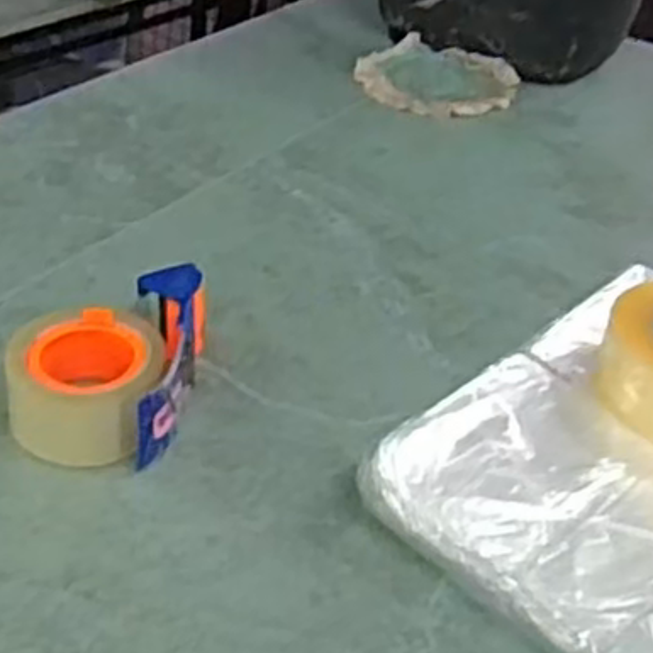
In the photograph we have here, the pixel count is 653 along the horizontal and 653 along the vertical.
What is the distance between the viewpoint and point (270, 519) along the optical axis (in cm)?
65.1

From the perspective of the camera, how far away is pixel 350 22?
1.323 meters

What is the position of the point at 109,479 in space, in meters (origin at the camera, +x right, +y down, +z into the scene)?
(-0.134, 0.093, 0.669)

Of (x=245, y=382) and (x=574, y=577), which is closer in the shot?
(x=574, y=577)

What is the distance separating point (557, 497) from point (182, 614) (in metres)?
0.223

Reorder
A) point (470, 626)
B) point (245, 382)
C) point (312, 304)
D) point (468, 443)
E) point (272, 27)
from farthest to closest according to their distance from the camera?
point (272, 27)
point (312, 304)
point (245, 382)
point (468, 443)
point (470, 626)

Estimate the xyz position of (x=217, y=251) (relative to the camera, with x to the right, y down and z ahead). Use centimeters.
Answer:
(-9.0, -6.2, 88.5)

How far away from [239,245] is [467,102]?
1.285 feet

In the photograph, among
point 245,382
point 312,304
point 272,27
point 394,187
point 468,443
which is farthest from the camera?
point 272,27

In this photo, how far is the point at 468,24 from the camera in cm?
123.6

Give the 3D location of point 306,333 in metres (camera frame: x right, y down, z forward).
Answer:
(-0.016, 0.004, 0.814)

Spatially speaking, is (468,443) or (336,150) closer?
(468,443)

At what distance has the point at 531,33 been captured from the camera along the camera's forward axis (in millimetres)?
1189

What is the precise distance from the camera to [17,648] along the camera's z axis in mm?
567

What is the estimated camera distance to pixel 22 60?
2.171 m

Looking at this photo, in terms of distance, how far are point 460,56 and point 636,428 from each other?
25.87 inches

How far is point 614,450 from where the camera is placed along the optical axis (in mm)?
692

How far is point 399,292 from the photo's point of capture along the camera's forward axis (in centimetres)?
85.1

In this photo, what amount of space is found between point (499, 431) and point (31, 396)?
28.8cm

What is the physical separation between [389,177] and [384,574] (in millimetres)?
465

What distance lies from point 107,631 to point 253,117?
0.650m

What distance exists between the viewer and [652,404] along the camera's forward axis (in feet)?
2.290
